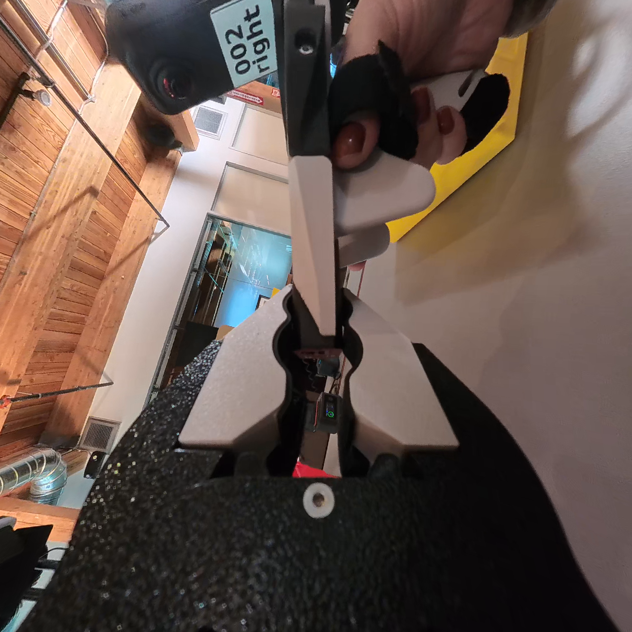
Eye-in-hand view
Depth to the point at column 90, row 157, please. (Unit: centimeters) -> 276 centimeters
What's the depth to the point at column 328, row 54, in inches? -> 4 inches
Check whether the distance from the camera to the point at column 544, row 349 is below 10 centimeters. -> no
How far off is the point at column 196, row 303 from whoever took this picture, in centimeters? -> 410 centimeters
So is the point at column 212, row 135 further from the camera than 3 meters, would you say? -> yes
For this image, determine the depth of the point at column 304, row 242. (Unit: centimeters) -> 10 centimeters
